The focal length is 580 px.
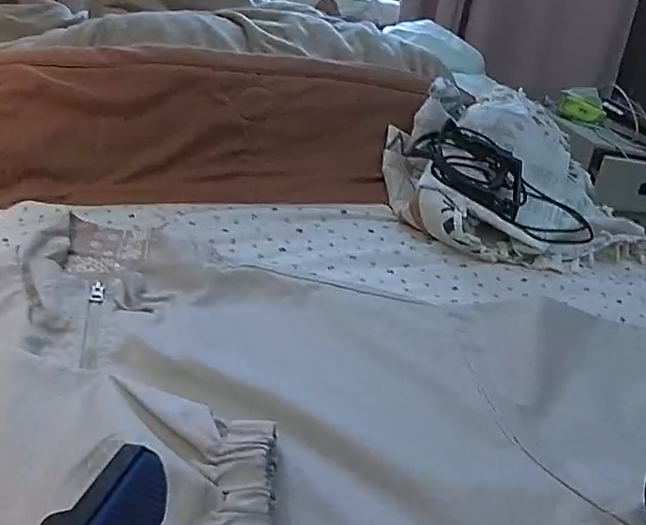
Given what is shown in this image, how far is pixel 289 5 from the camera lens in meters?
1.02

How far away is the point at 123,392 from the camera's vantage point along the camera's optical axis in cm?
39.7

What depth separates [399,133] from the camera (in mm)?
851

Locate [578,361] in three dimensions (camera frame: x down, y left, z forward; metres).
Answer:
(0.090, -0.231, 0.486)

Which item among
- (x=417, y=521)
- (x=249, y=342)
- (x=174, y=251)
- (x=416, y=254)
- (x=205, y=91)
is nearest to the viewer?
(x=417, y=521)

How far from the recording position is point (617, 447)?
39.0cm

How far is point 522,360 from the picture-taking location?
47.9 centimetres

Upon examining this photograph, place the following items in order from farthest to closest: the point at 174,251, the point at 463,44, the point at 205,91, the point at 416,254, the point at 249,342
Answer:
the point at 463,44, the point at 205,91, the point at 416,254, the point at 174,251, the point at 249,342

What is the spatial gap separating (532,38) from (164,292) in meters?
1.42

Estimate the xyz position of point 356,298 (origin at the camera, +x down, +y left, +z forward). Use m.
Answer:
(0.034, -0.031, 0.546)

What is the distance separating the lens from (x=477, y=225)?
0.66 metres

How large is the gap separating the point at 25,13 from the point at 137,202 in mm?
673

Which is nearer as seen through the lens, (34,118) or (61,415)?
(61,415)

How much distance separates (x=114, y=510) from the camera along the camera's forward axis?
0.298ft

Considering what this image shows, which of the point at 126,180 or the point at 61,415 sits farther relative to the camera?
the point at 126,180

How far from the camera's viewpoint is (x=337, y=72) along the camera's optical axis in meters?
0.82

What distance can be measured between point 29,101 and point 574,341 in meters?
0.70

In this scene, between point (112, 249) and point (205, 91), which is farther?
point (205, 91)

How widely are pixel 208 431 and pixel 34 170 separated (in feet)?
1.54

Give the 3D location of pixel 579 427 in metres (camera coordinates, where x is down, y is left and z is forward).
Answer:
(0.130, -0.199, 0.410)

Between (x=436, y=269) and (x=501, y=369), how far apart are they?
172 millimetres

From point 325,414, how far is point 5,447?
0.750 ft

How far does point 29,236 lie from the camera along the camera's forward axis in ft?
1.76
